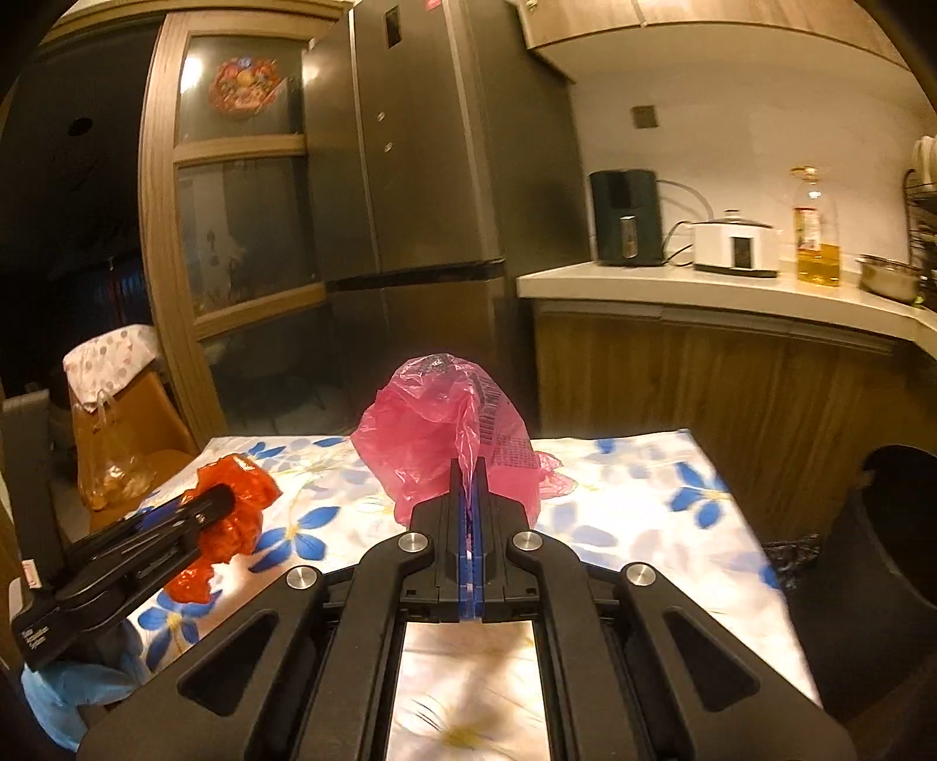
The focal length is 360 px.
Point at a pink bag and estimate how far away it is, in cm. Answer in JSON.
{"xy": [440, 408], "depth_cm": 13.8}
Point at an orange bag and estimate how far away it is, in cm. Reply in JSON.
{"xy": [235, 535], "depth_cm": 17.8}
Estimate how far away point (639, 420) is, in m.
0.791
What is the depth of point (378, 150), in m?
0.801
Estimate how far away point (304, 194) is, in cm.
114.1
